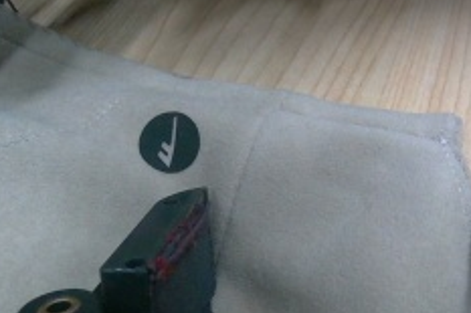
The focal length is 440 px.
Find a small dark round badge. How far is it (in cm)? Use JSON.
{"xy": [168, 142], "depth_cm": 11.3}
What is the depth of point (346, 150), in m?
0.104
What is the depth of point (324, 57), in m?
0.150
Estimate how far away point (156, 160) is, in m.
0.110
